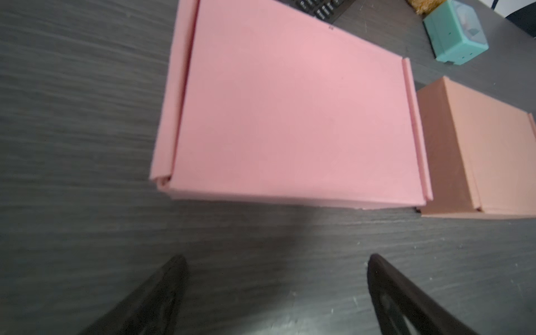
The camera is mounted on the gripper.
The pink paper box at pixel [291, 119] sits 7.1 centimeters from the gripper's fingertips.
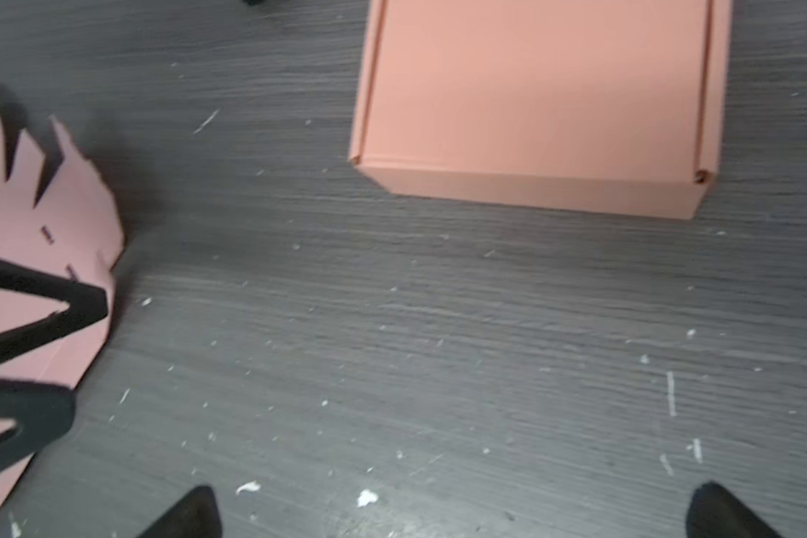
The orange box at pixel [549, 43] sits 16.7 centimeters from the gripper's fingertips.
